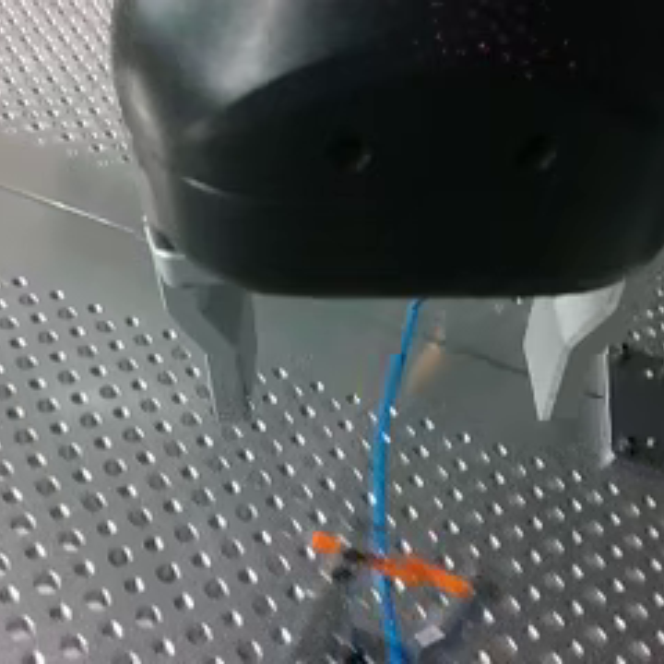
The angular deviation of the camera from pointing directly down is 50°.
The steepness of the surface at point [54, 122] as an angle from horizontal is 0°.
